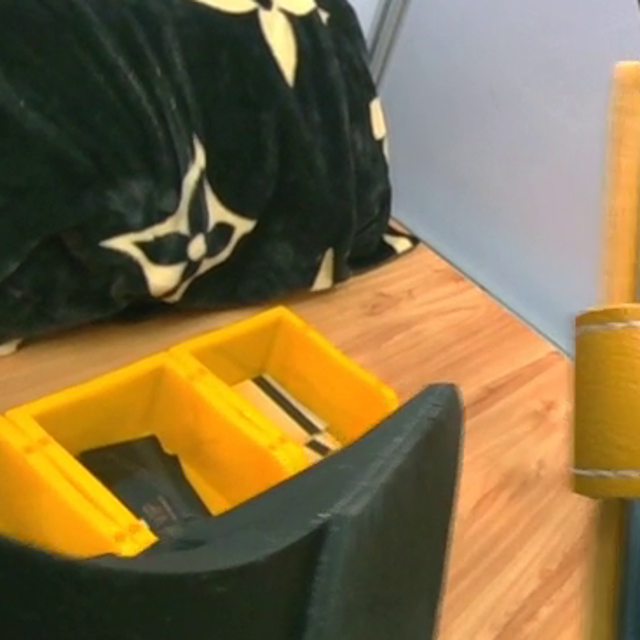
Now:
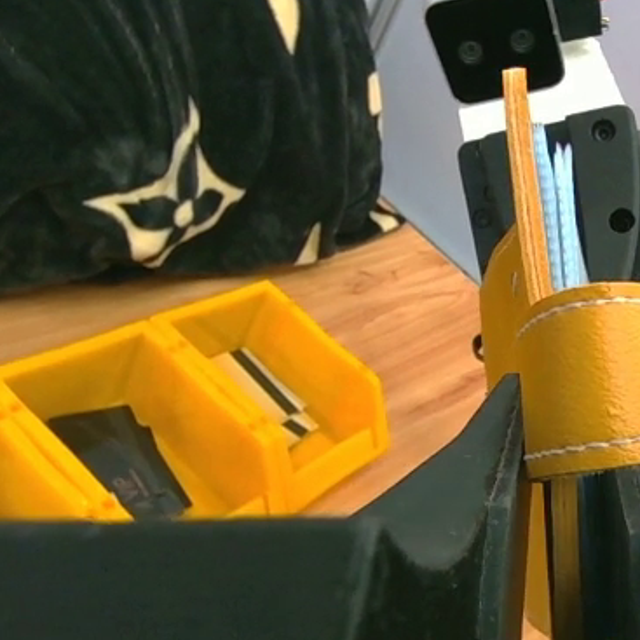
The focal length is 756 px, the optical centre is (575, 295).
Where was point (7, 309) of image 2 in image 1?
[37, 352]
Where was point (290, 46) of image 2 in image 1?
[289, 78]
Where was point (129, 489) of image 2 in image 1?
[158, 514]
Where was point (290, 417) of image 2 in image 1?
[312, 437]
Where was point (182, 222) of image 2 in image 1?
[196, 255]
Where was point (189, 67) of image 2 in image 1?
[191, 106]
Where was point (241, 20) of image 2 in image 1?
[240, 57]
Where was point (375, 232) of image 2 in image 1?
[389, 254]
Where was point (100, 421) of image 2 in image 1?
[128, 452]
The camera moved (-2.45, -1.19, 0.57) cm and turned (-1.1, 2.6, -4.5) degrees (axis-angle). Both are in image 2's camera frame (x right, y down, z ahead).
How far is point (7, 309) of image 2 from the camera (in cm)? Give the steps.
In image 1: (37, 352)
Lens distortion: too large to triangulate
Estimated depth ≈ 59.3 cm
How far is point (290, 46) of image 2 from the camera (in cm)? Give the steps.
In image 1: (289, 78)
Lens distortion: small
Without the rotation = (289, 78) rotated by (1.1, -2.6, 4.5) degrees = (266, 34)
Shift in x = 266 - 290 = -24 px
Pixels from centre = 266 - 575 = -309 px
Depth = (focal length · move right - pixels from centre · move ahead) / shift = (756 · (-2.45) - (-309) · 0.57) / (-24) = (-1852.2 - (-176.13)) / (-24) = -1676.07 / (-24) = 69.8 cm
